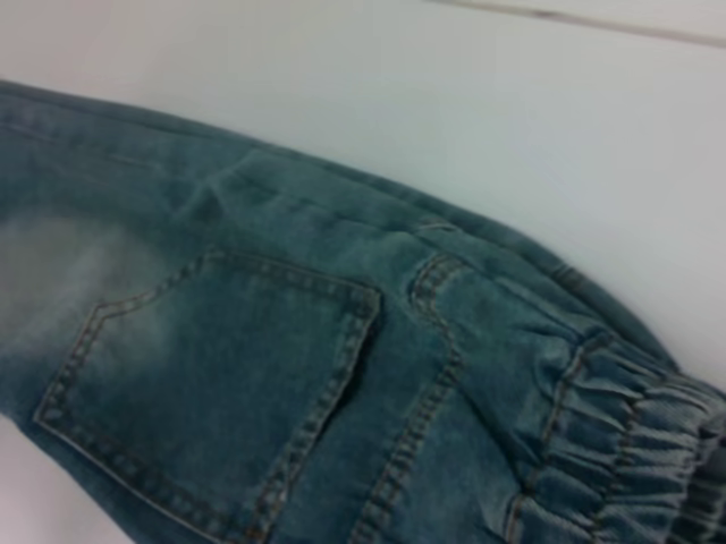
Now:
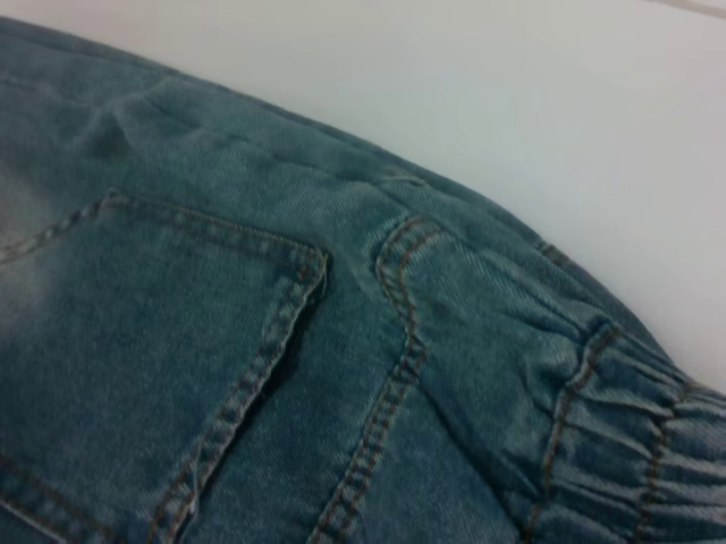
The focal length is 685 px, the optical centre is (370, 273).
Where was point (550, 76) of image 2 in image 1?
[568, 115]
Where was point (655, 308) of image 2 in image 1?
[660, 312]
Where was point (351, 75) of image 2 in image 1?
[398, 128]
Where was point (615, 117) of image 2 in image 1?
[624, 147]
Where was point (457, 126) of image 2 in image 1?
[489, 165]
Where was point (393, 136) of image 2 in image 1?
[435, 178]
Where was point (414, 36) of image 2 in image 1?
[450, 89]
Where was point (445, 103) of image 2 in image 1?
[478, 146]
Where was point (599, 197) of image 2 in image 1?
[612, 219]
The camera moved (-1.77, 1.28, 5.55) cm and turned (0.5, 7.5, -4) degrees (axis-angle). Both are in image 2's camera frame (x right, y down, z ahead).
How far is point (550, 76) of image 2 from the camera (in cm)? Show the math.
Match in image 1: (568, 115)
Lens distortion: small
Without the rotation = (568, 115) rotated by (-0.5, -7.5, 4) degrees = (484, 136)
Disparity in x = 484 − 550 = -66 px
Pixels from centre = 484 − 370 = 114 px
Depth = (focal length × move right − pixels from centre × move ahead) / disparity = (685 × (-1.77) − 114 × 5.55) / (-66) = (-1212.45 − 632.7) / (-66) = -1845.15 / (-66) = 28.0 cm
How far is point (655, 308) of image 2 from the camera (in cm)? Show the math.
Match in image 1: (660, 312)
Lens distortion: small
Without the rotation = (660, 312) rotated by (-0.5, -7.5, 4) degrees = (556, 332)
Disparity in x = 556 − 655 = -99 px
Pixels from centre = 556 − 370 = 186 px
Depth = (focal length × move right − pixels from centre × move ahead) / disparity = (685 × (-1.77) − 186 × 5.55) / (-99) = (-1212.45 − 1032.3) / (-99) = -2244.75 / (-99) = 22.7 cm
